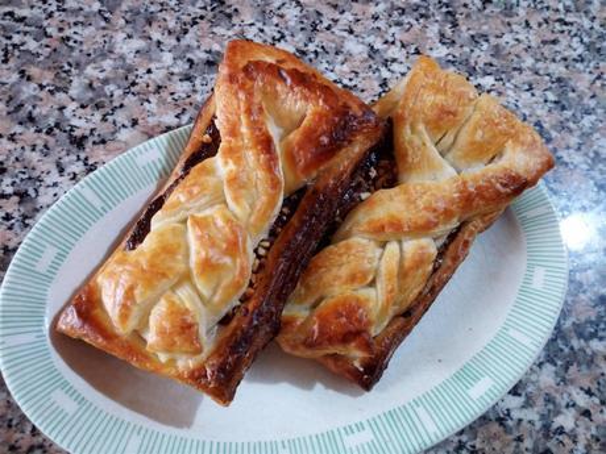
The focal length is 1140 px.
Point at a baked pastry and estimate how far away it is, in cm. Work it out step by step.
Pixel: (228, 225)
Opposite edges: (141, 367), (320, 75)
Size in the image = √((320 − 141)² + (367 − 75)²) = 342 px
Real size ≈ 12.5 cm
Distance from the camera = focal length × real size ÷ size in the image = 1140 × 12.5 ÷ 342 = 41.7 cm
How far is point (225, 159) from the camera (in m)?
0.419
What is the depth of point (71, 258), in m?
0.441
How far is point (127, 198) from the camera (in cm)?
46.0
